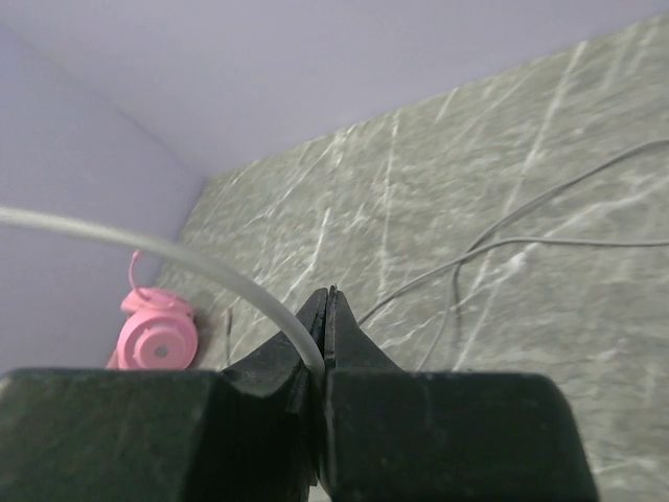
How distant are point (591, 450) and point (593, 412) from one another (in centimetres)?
2.3

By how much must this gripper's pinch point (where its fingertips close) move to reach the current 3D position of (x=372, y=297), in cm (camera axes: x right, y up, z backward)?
(3.8, -3.4, -29.4)

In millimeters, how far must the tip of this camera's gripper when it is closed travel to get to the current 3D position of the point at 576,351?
230

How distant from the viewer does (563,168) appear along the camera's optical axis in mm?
376

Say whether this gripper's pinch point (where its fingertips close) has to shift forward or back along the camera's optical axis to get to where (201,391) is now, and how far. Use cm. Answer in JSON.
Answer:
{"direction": "back", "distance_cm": 11.6}

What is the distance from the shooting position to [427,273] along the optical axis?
0.412m

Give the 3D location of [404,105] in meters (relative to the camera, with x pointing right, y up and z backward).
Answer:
(0.091, 0.211, -0.602)

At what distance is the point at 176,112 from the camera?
0.797 m

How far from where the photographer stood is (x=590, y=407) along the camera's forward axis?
26.9 cm

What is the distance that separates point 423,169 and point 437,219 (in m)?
0.085

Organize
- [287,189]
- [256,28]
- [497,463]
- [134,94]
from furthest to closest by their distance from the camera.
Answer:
[134,94] > [287,189] > [256,28] > [497,463]

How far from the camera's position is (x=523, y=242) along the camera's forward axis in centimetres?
36.4

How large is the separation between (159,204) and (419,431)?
0.957 metres

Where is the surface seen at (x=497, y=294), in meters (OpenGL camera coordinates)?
(0.134, -0.039, -0.354)

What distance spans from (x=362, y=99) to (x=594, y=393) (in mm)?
497

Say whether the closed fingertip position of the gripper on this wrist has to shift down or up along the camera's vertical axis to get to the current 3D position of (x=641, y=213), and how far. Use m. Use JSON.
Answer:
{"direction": "up", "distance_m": 0.045}

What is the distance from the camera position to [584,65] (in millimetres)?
424

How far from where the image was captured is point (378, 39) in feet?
1.726

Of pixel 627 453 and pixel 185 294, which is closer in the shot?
pixel 627 453

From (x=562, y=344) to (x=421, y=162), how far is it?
0.921ft

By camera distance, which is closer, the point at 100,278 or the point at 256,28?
the point at 256,28

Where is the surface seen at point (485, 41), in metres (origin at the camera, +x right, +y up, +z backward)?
(0.170, 0.246, -0.483)

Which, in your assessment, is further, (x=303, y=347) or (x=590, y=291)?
(x=590, y=291)

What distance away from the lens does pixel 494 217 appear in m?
0.397

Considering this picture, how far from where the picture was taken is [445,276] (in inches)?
15.64

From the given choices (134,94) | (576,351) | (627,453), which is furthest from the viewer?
(134,94)

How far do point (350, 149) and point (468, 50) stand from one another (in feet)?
0.702
